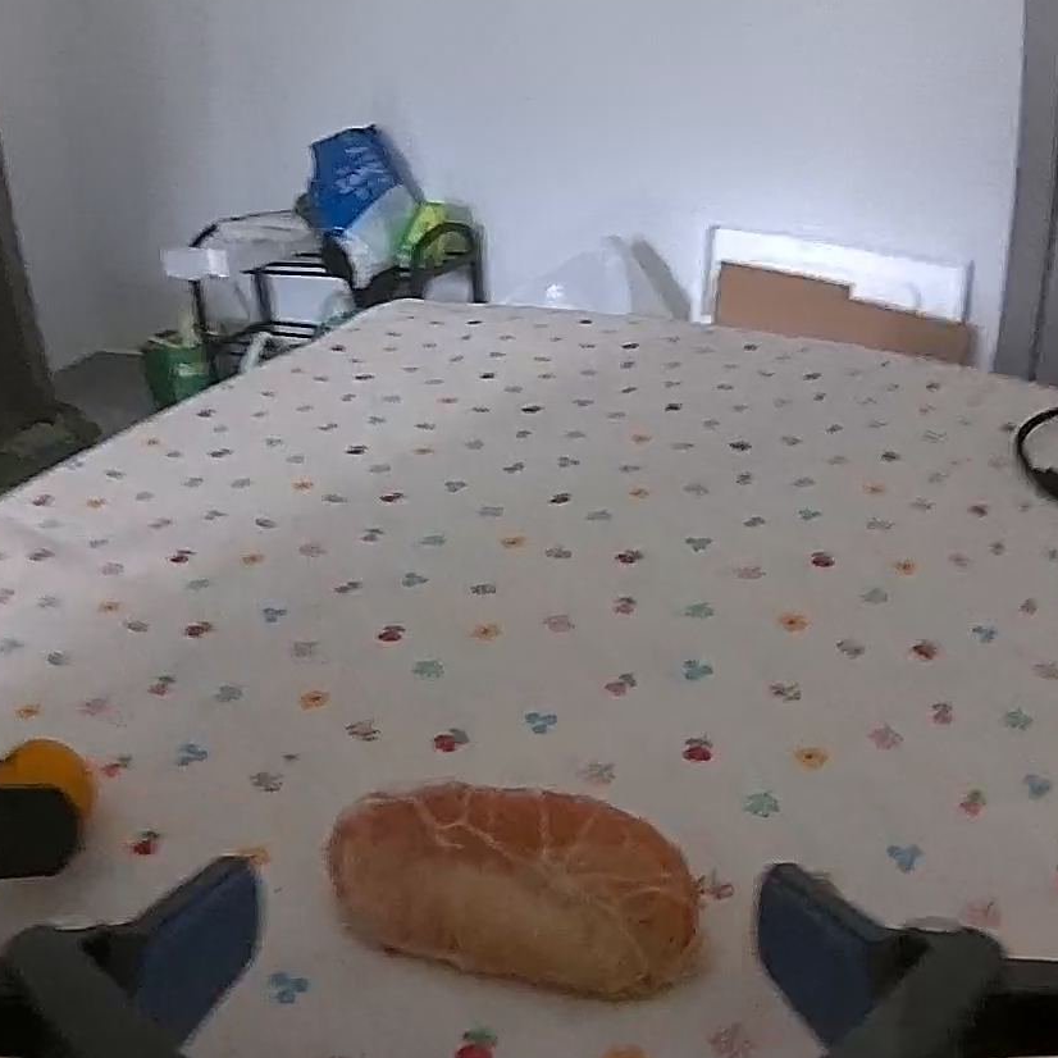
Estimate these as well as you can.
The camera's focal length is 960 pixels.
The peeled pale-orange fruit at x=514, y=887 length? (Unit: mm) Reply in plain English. Best guess, 70 mm.
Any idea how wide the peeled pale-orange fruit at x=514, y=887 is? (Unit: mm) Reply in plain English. Probably around 35 mm.
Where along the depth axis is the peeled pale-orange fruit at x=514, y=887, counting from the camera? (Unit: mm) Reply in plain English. Approximately 159 mm.
